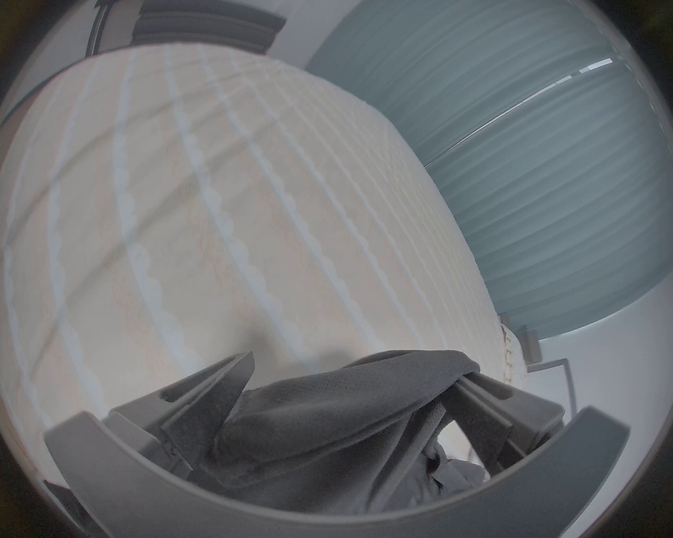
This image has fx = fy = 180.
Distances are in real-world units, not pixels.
the spot at pixel (279, 236) ↔ the spot at pixel (480, 194) distance - 1.40 meters
the spot at pixel (279, 236) z-depth - 0.17 meters
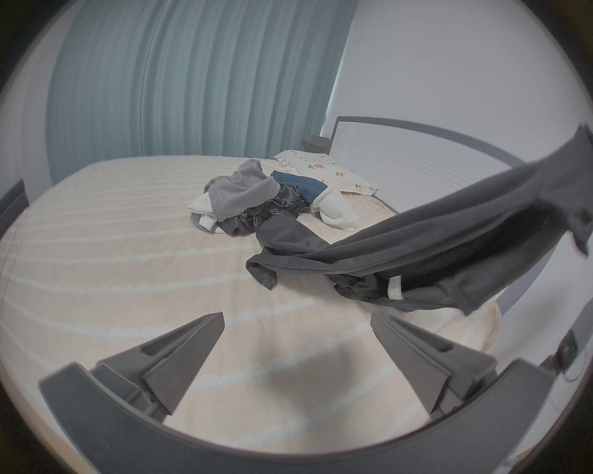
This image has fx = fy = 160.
the spot at pixel (183, 211) ↔ the spot at pixel (311, 335) distance - 0.44 meters
the spot at pixel (205, 188) z-depth - 0.43 meters
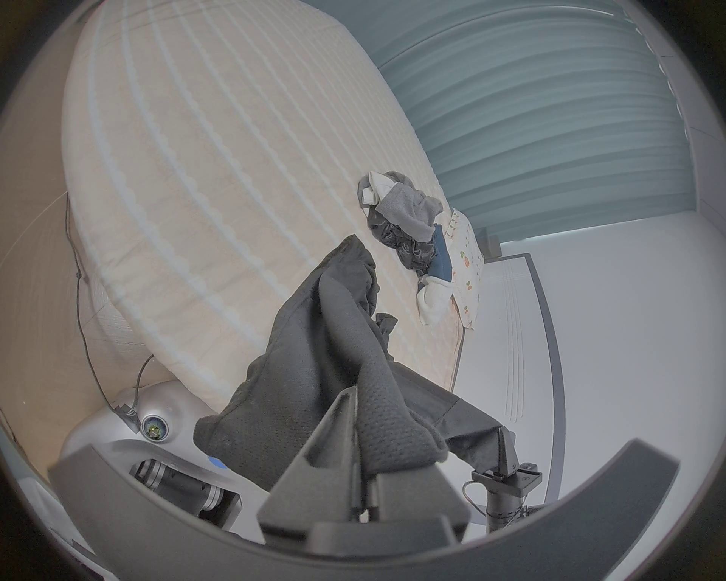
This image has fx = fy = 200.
the spot at pixel (388, 143) ↔ the spot at pixel (495, 383) distance - 1.02 meters
the spot at pixel (379, 126) z-depth - 0.62 meters
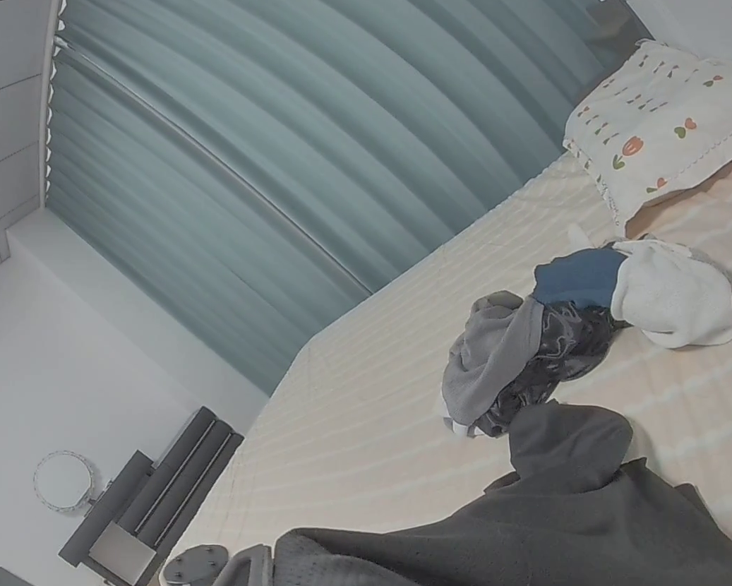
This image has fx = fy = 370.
the spot at pixel (591, 229) ↔ the spot at pixel (78, 200) distance - 3.32 meters
the spot at pixel (171, 519) z-depth - 2.15 meters
